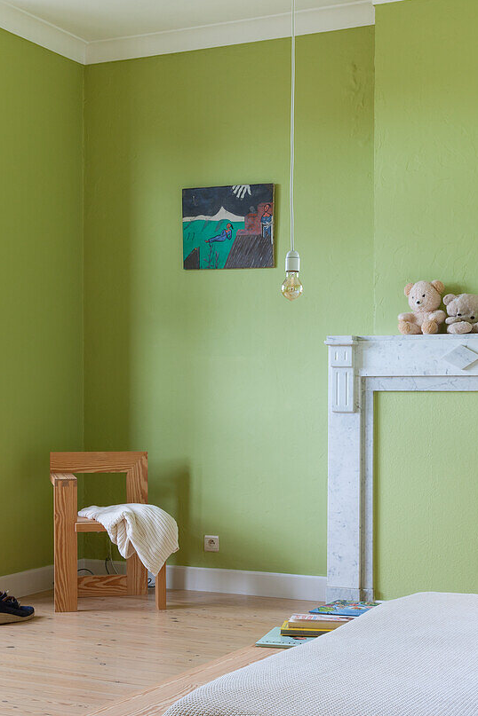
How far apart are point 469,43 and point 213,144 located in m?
1.45

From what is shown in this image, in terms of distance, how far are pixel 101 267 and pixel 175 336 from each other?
639 millimetres

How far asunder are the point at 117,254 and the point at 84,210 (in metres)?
0.35

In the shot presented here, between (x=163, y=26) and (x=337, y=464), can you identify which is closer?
(x=337, y=464)

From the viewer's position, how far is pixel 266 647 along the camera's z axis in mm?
2944

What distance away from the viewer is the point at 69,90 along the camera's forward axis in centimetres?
548

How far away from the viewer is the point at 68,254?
5428mm

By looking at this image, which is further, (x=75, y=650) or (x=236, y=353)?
(x=236, y=353)

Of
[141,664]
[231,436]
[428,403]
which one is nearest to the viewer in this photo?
[141,664]

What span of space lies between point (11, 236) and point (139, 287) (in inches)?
29.6

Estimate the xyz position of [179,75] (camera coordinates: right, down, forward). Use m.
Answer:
(-0.32, -1.54, 5.31)

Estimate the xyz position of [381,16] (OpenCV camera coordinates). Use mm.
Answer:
(680, -1627, 4601)

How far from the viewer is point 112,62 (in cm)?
551

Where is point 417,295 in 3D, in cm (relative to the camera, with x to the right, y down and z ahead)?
(81, -29, 434)

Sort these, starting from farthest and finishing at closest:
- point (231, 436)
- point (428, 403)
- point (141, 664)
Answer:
point (231, 436), point (428, 403), point (141, 664)

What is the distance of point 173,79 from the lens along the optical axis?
5324 millimetres

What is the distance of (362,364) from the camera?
4422 millimetres

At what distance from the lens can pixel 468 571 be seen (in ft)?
13.7

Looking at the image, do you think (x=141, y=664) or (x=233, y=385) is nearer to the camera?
(x=141, y=664)

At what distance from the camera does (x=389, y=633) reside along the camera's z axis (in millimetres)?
2410

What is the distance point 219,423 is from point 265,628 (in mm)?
1321

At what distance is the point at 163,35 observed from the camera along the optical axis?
210 inches

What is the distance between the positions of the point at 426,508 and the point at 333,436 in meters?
0.54
